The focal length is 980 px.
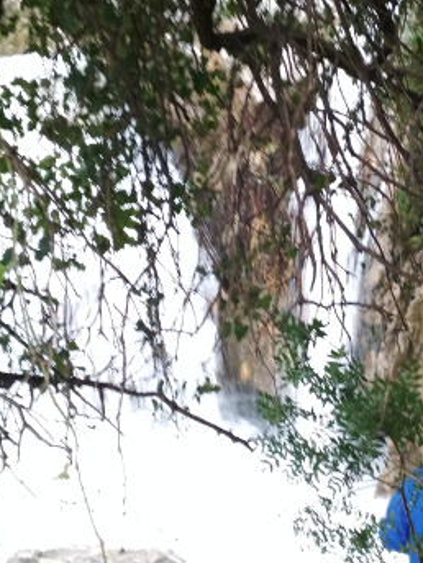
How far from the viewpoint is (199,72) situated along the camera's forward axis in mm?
3145

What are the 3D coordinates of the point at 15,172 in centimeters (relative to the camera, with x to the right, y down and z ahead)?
(-37, -21, 190)

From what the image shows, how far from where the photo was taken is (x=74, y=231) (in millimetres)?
2550

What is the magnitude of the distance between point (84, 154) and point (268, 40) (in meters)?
0.62

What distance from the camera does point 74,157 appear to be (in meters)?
3.05

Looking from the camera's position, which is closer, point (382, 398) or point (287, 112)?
point (287, 112)

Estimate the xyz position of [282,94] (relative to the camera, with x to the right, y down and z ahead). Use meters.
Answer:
(0.17, -0.45, 2.33)

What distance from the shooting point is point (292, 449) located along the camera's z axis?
2.96 m

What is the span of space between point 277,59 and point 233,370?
6558 millimetres

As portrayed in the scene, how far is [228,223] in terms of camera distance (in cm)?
309

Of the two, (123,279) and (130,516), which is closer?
(123,279)

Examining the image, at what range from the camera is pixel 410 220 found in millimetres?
3891

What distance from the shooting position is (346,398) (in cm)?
285

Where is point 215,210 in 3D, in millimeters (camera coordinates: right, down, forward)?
(18, -295, 4059)

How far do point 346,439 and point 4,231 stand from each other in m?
1.62

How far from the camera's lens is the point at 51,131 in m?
2.93

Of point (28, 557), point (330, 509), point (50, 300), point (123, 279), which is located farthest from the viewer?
point (28, 557)

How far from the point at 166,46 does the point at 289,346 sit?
1001 mm

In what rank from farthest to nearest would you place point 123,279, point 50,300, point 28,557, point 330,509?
1. point 28,557
2. point 330,509
3. point 123,279
4. point 50,300

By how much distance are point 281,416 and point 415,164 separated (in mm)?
892

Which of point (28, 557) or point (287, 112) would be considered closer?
point (287, 112)

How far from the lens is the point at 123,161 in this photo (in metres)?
3.21

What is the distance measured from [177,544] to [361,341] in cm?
209
